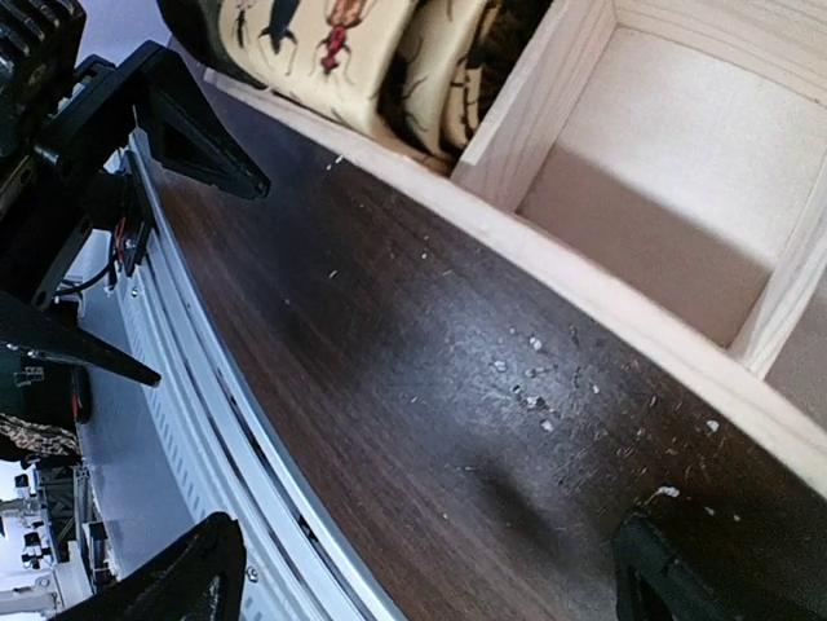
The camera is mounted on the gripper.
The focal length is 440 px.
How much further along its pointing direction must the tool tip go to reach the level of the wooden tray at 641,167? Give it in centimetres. 5.1 centimeters.
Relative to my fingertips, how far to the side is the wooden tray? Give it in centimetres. Right 6.0 centimeters.
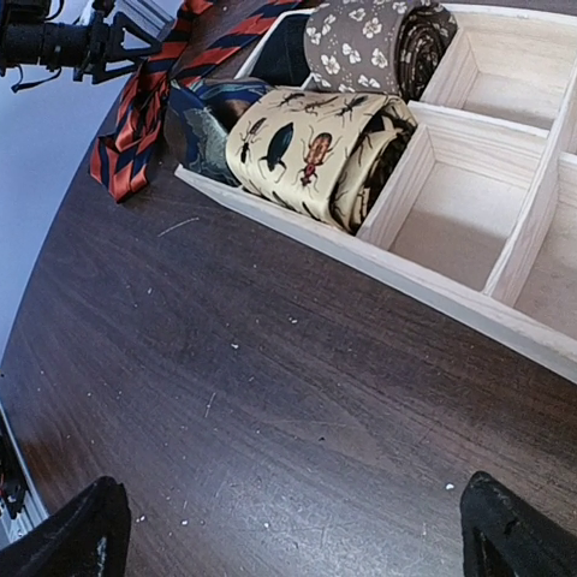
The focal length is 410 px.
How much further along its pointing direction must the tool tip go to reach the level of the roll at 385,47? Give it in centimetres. 13.8 centimeters.
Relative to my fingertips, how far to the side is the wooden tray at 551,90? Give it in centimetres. Right 15.2 centimeters.
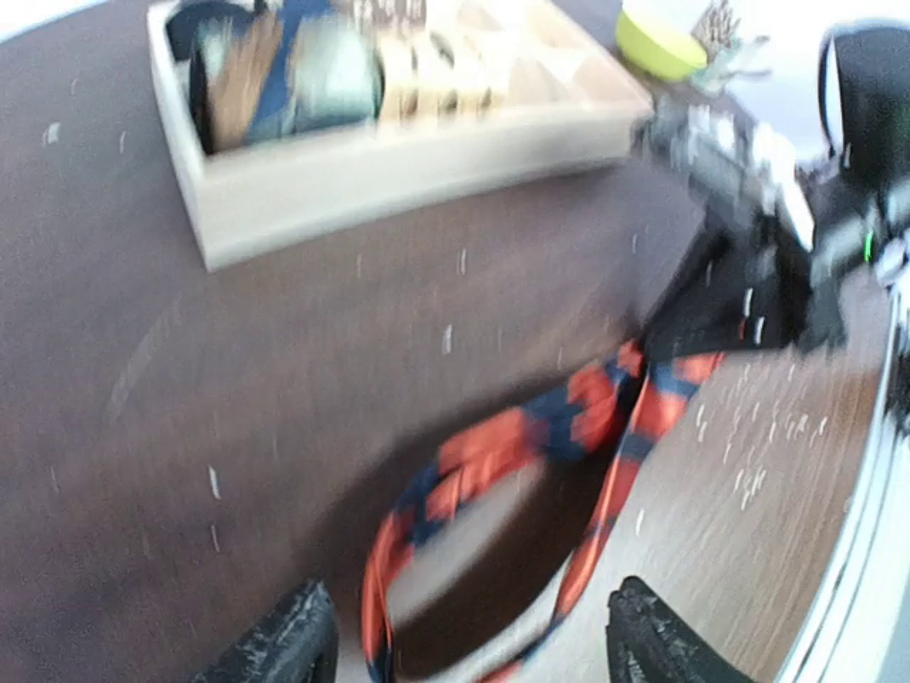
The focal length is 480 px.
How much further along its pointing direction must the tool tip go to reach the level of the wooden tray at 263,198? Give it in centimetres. 13.3 centimeters.
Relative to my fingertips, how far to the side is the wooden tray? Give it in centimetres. Left 9.0 centimeters.
